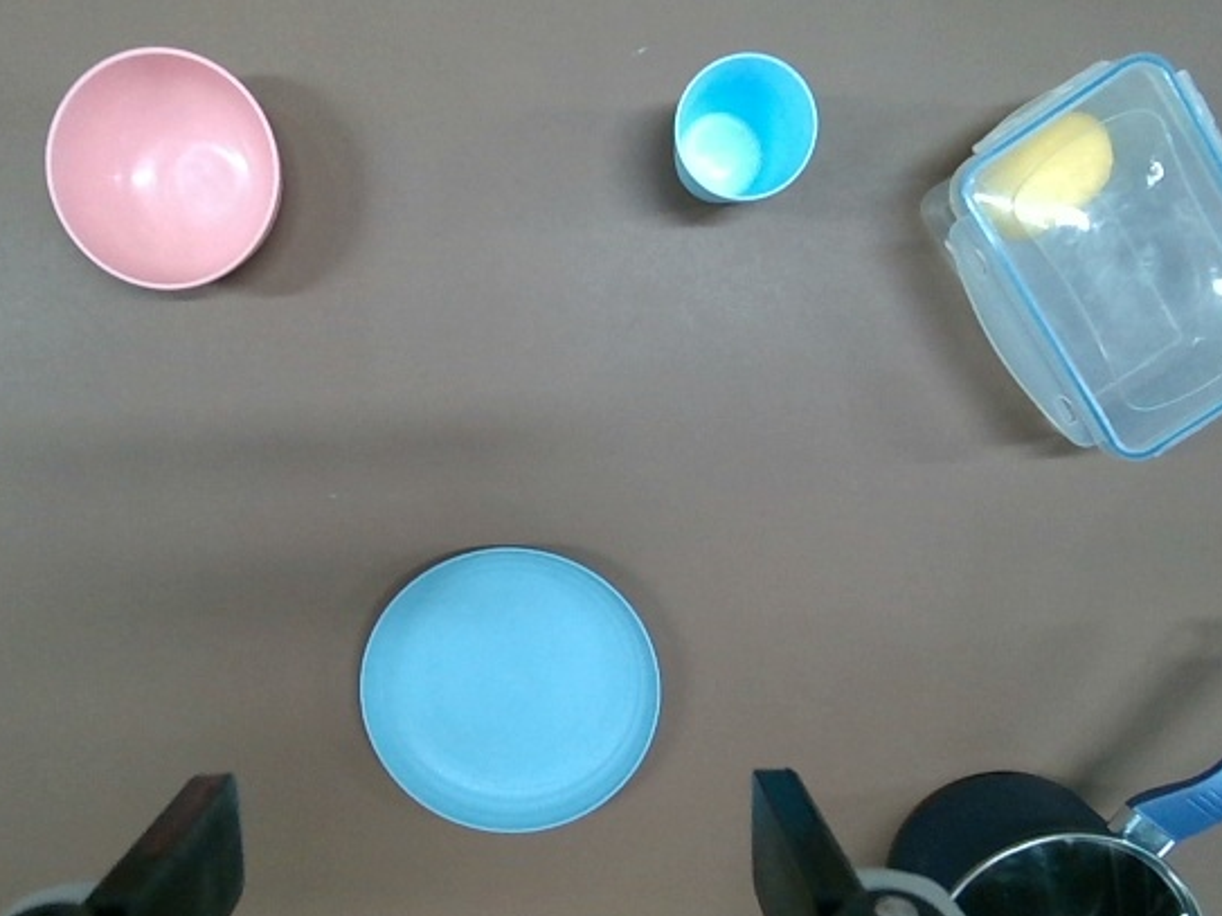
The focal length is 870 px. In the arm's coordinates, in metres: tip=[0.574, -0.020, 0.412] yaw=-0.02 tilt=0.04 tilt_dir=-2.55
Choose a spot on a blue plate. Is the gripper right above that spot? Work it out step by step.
Blue plate: pixel (509, 667)
Spot straight below the gripper: (556, 468)
Error right in the picture ≈ -0.033 m
Error up in the picture ≈ -0.137 m
Picture right, in the arm's axes = (cos(yaw), sin(yaw)) = (cos(-0.02), sin(-0.02)) = (1.000, -0.020)
Picture up, in the arm's axes = (-sin(yaw), cos(yaw)) = (0.020, 1.000)
Move = error right × picture right + error up × picture up = -0.033 × (1.000, -0.020) + (-0.137) × (0.020, 1.000) = (-0.036, -0.136) m
Target = tip + move = (0.574, -0.020) + (-0.036, -0.136) = (0.538, -0.156) m
Length of the move = √((-0.036)² + (-0.136)²) = 0.141 m
Lined up (within 0.02 m)? 0.141 ≥ 0.02, so no
